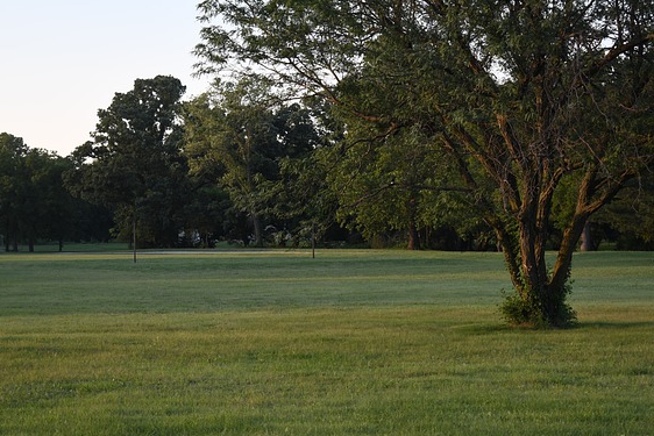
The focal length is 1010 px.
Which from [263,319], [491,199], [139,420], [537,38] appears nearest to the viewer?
[139,420]

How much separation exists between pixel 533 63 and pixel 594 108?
1.27 meters

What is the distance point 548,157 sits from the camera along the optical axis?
16492 millimetres

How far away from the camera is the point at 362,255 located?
71950mm

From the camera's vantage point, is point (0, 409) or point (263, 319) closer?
point (0, 409)

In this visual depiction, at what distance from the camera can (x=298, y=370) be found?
43.3ft

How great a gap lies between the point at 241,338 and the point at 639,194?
23.8ft

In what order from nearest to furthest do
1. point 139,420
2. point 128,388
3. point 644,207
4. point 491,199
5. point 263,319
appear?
1. point 139,420
2. point 128,388
3. point 491,199
4. point 263,319
5. point 644,207

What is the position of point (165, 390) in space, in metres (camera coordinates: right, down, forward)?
(-1.84, 1.96, 11.57)

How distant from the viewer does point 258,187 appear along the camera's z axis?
741 inches

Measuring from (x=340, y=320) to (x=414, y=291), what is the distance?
43.6ft

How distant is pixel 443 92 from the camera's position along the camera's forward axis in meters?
16.4

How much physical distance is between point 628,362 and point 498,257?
51857 millimetres

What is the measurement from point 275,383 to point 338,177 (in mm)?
6955

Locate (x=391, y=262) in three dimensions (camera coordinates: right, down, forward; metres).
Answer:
(3.94, 2.70, 61.91)

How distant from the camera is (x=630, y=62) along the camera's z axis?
54.7ft

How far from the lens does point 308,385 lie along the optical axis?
38.7 ft

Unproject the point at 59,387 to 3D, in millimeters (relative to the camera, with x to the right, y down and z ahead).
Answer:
(-3119, 1984, 11875)

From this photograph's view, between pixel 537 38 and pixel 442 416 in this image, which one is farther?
pixel 537 38

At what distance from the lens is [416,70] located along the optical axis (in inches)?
638

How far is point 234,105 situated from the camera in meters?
18.5

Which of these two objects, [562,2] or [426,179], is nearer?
[562,2]

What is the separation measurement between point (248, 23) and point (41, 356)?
6783mm
